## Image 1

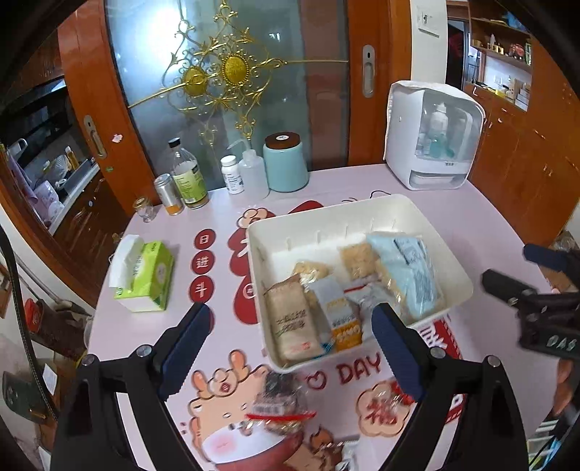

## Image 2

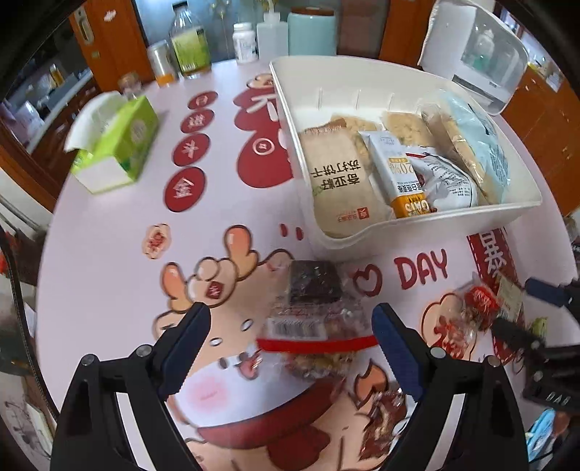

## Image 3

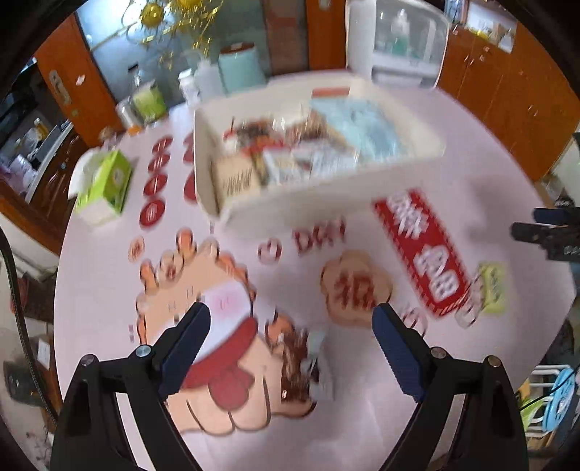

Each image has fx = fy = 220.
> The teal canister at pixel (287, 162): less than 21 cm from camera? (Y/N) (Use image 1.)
N
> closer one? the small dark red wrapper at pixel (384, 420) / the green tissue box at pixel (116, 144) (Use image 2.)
The small dark red wrapper is closer to the camera.
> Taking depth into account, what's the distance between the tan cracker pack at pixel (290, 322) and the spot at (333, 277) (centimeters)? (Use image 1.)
My estimate is 9.7 cm.
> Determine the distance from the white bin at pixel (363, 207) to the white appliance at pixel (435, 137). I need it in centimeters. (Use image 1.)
Roughly 31.4 cm in a straight line.
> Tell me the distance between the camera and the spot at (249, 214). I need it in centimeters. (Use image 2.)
Approximately 21.8 cm.
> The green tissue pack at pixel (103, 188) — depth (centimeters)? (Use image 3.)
Close to 28.0 cm.
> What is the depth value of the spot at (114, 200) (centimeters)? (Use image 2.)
It's about 23.1 cm away.
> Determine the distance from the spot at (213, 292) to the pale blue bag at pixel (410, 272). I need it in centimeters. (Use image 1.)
It comes to 33.8 cm.
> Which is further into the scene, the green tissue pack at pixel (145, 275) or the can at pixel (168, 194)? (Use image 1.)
The can is more distant.
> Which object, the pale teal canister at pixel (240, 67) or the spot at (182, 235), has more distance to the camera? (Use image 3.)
The pale teal canister at pixel (240, 67) is further away.
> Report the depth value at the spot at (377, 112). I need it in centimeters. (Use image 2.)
28.3 cm or so.
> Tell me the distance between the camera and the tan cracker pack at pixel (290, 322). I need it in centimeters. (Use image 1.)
I'd estimate 30.6 cm.
